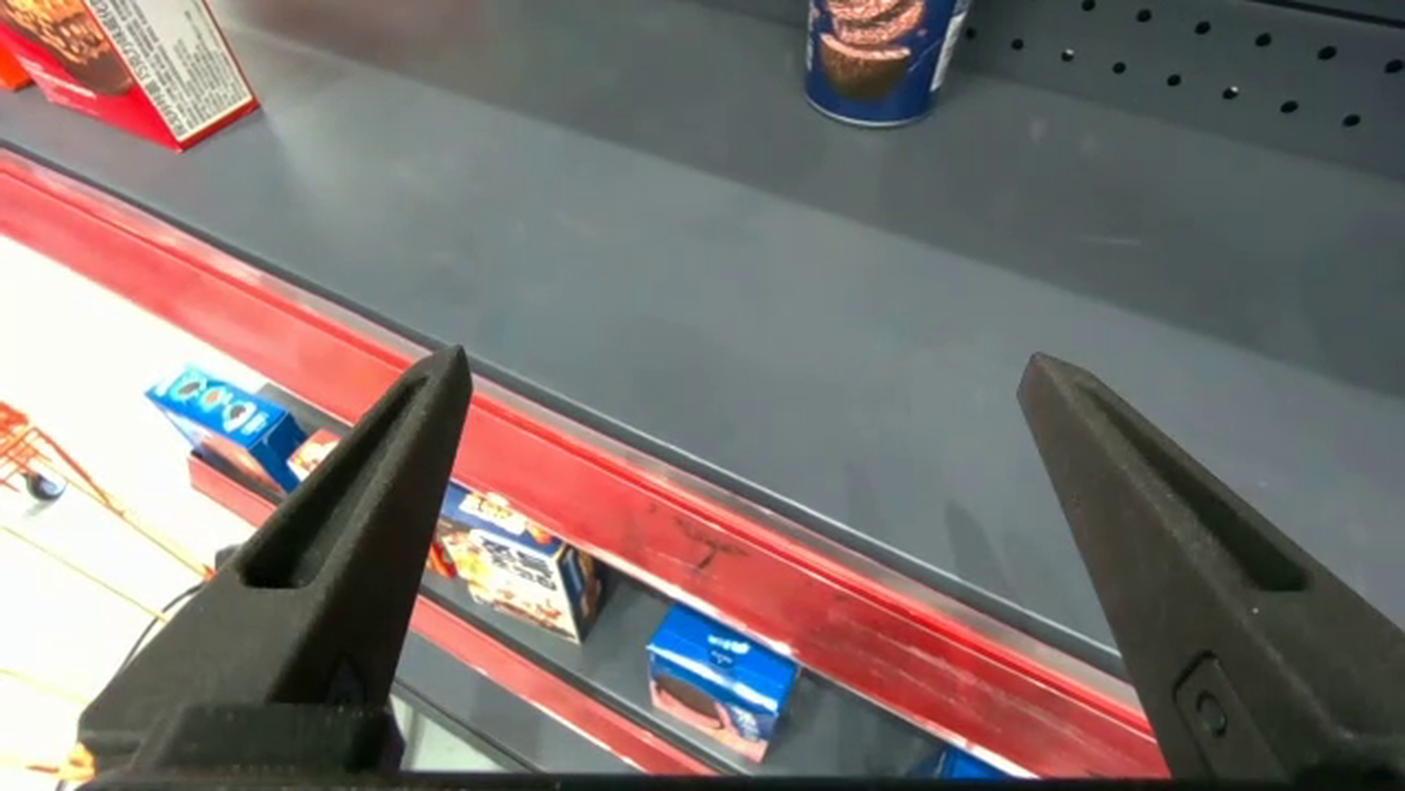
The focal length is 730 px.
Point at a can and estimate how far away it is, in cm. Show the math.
Pixel: (881, 45)
Endpoints: (806, 63), (949, 63)
Apparent size = 949 - 806 = 143 px
True size ~ 7.0 cm
Depth = focal length * true size / apparent size = 730 * 7.0 / 143 = 35.7 cm
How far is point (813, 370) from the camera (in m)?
0.284
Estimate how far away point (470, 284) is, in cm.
30.0
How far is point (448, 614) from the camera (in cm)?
60.7
